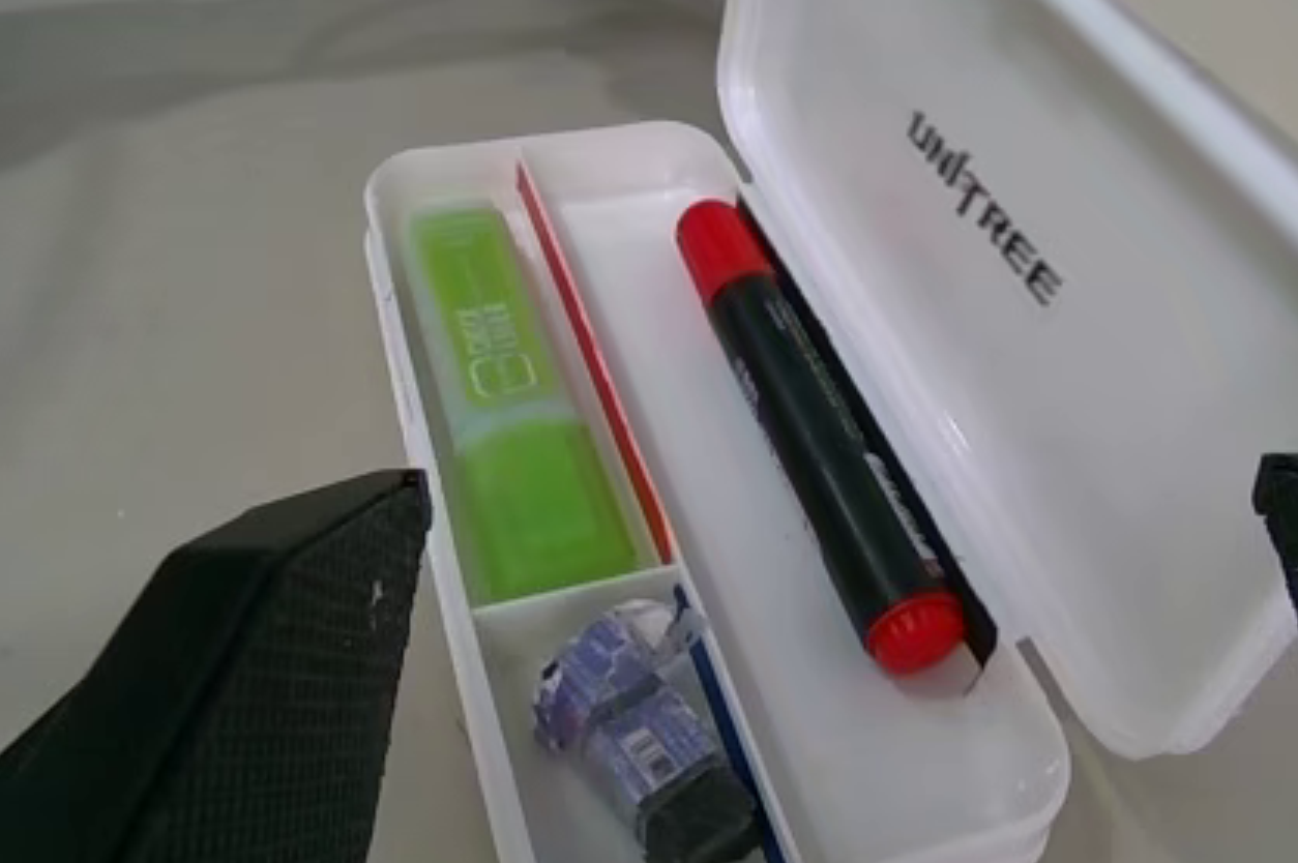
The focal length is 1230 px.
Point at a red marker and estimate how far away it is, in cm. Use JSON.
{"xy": [883, 569], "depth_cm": 21.6}
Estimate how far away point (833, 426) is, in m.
0.242
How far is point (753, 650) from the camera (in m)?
0.220
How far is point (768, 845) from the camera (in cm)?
19.0
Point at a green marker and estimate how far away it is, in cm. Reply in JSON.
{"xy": [532, 501], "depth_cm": 22.8}
